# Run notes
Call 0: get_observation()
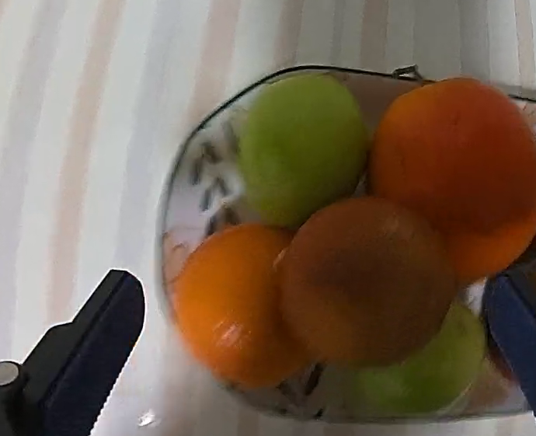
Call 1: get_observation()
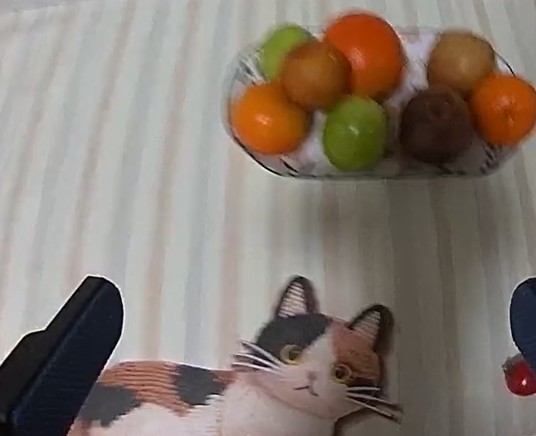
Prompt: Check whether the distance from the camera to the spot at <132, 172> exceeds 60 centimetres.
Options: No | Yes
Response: No

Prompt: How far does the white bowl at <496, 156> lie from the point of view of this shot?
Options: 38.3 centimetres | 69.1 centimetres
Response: 38.3 centimetres

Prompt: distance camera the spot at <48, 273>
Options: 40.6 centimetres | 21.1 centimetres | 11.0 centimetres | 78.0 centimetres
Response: 40.6 centimetres

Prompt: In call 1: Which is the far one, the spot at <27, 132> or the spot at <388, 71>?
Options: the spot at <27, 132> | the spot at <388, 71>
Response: the spot at <27, 132>

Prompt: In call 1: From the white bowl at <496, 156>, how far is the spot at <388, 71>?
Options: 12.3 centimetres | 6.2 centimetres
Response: 12.3 centimetres

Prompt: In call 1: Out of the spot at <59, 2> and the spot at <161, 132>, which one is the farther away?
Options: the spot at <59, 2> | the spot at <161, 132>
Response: the spot at <59, 2>

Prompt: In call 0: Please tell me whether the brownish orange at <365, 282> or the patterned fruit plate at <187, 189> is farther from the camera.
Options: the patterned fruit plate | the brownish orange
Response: the patterned fruit plate

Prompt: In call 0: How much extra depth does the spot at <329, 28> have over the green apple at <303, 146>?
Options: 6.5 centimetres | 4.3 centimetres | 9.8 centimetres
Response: 6.5 centimetres

